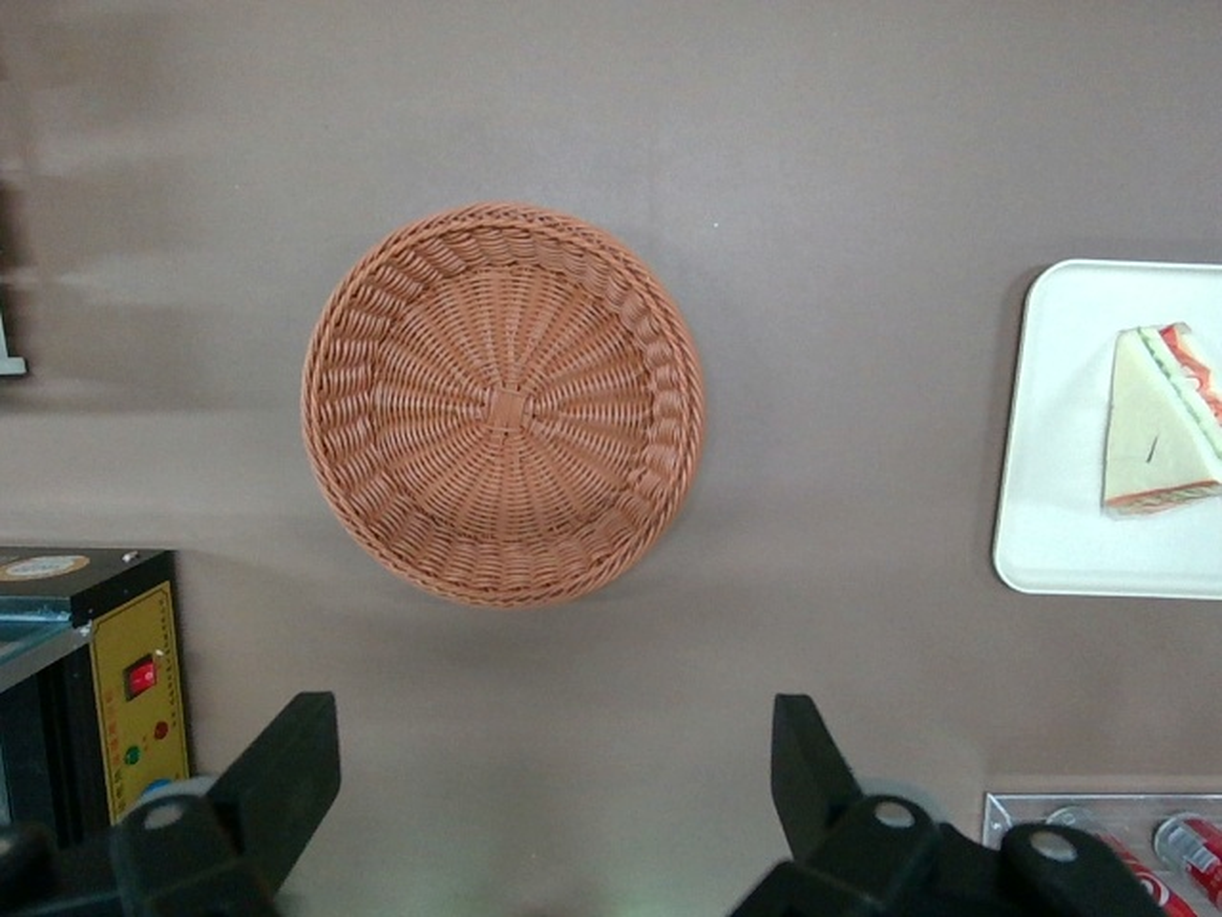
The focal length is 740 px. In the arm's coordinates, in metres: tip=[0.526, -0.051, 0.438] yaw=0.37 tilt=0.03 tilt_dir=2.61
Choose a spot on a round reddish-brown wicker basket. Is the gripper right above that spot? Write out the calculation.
Round reddish-brown wicker basket: pixel (503, 390)
Spot straight below the gripper: (607, 458)
Offset right in the image ≈ -0.080 m
Offset up in the image ≈ 0.054 m
Image right, in the arm's axes = (cos(yaw), sin(yaw)) = (cos(0.37), sin(0.37)) = (0.932, 0.362)
Image up, in the arm's axes = (-sin(yaw), cos(yaw)) = (-0.362, 0.932)
Move = offset right × image right + offset up × image up = -0.080 × (0.932, 0.362) + 0.054 × (-0.362, 0.932) = (-0.094, 0.021) m
Target = tip + move = (0.526, -0.051) + (-0.094, 0.021) = (0.432, -0.030) m
Distance to move = √((-0.094)² + 0.021²) = 0.096 m
Lined up (within 0.02 m)? 0.096 ≥ 0.02, so no
